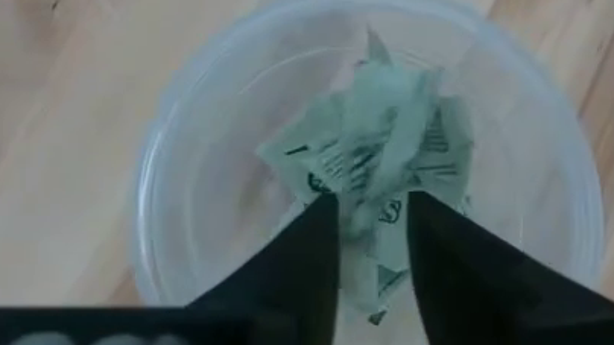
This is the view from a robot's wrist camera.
If the end effector should aim straight at the sachet seen at (374, 148), what in-plane move is needed? A rough figure will do.
left 0 cm, up 1 cm
